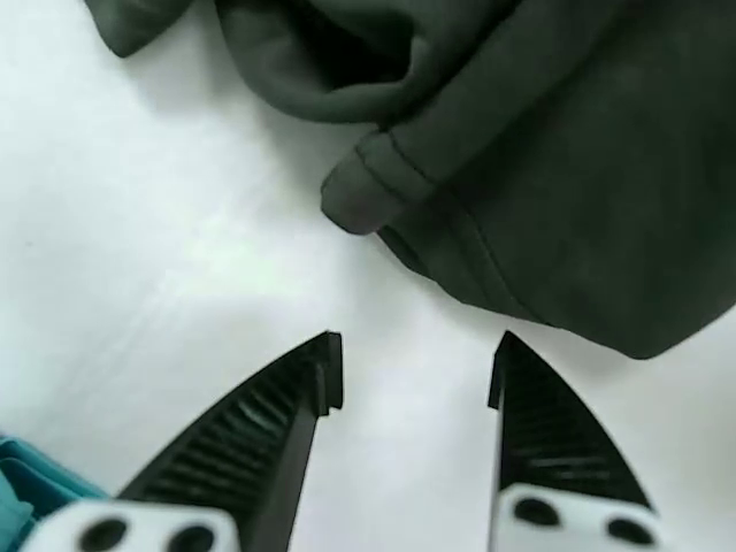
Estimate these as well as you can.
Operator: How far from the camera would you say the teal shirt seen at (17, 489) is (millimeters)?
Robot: About 172 mm.
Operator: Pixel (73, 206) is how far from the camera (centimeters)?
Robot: About 16 cm.
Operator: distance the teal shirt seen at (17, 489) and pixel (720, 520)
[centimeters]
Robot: About 25 cm.
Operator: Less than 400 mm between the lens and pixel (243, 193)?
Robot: Yes.
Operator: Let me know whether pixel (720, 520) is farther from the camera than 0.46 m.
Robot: No.
